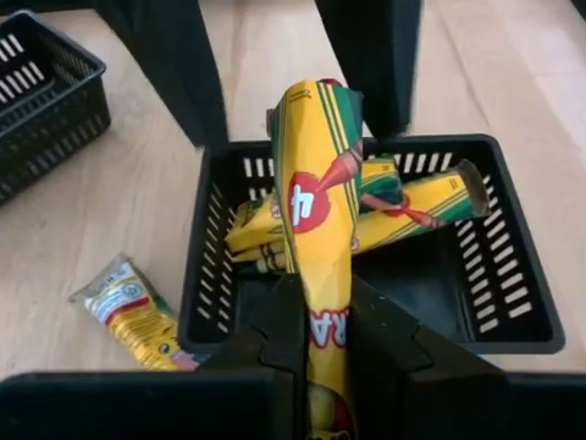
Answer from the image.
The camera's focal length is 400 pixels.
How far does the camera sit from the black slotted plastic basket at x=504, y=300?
19 cm

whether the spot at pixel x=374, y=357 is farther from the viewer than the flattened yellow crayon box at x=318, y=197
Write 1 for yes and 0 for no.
0

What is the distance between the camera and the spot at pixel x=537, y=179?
26 cm

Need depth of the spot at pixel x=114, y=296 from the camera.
20 cm

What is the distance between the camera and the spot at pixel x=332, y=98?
10 cm

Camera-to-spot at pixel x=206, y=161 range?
21 cm

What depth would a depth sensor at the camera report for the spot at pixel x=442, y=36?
35 cm

